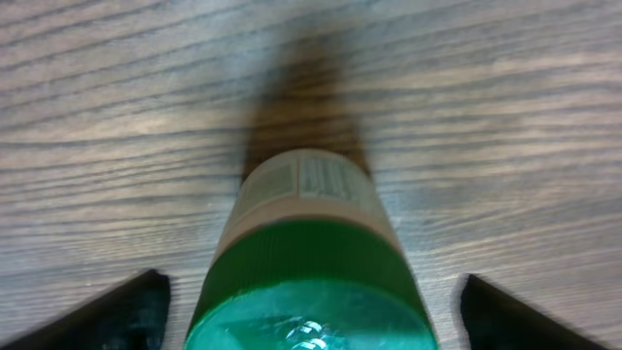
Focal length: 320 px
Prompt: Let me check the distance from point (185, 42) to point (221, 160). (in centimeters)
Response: 5.1 centimeters

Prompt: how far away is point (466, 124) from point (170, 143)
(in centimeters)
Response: 13.2 centimeters

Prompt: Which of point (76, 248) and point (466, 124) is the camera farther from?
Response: Point (76, 248)

